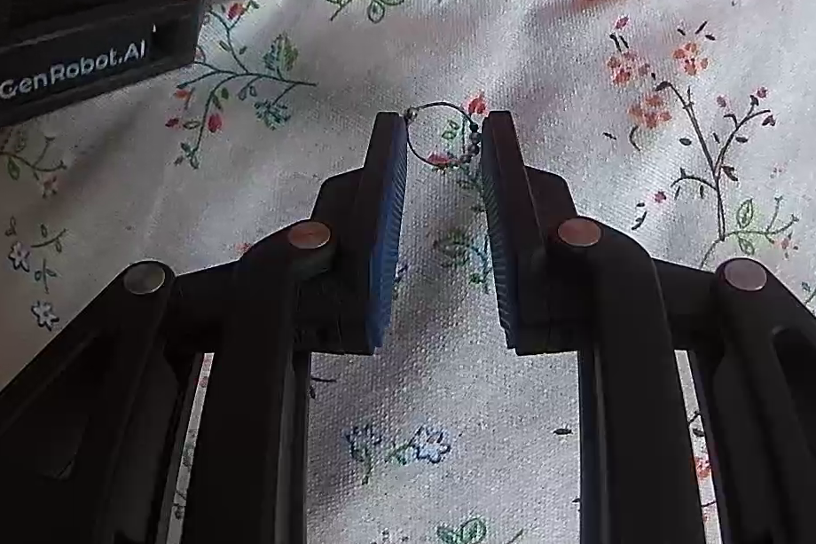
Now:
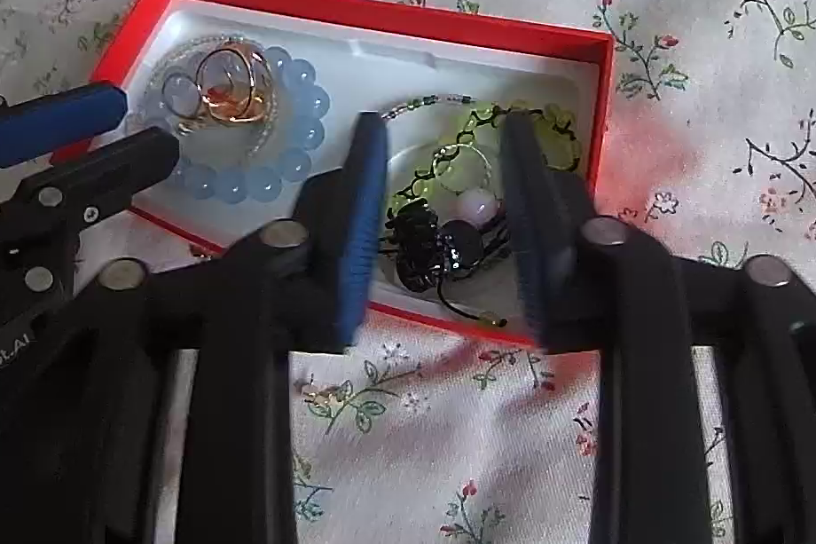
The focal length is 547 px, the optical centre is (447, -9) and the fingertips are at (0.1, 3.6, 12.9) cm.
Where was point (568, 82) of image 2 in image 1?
out of view
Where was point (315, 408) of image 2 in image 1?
out of view
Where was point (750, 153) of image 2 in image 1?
out of view
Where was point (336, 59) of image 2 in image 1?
out of view
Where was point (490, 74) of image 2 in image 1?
out of view
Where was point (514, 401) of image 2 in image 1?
[549, 5]
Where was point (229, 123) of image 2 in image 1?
out of view
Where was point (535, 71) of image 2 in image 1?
out of view
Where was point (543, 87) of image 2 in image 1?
out of view
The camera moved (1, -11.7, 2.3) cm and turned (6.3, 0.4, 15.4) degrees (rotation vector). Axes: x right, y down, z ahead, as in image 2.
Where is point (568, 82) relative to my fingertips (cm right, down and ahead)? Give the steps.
Match in image 1: out of view, so can't triangulate
Estimated depth ≈ 16.5 cm
Right of the camera = (x - centre x) * depth / focal length = (568 - 447) * 16.5 / 547 = 3.6 cm
Down from the camera = (y - centre y) * depth / focal length = (82 - (-9)) * 16.5 / 547 = 2.7 cm
Offset = (right, down, depth) - fingertips = (3.6, 2.7, 16.5) - (0.1, 3.6, 12.9) = (3.5, -0.9, 3.6) cm
Is that point where the fingertips would close? no
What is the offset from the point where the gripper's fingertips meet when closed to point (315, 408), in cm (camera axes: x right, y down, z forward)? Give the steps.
Match in image 1: out of view, so can't triangulate
Estimated depth ≈ 14.4 cm
Right of the camera ≈ -4.6 cm
Down from the camera ≈ 14.4 cm
Offset = (right, down, depth) - fingertips = (-4.6, 14.4, 14.4) - (0.1, 3.6, 12.9) = (-4.7, 10.8, 1.5) cm
Is that point where the fingertips would close? no
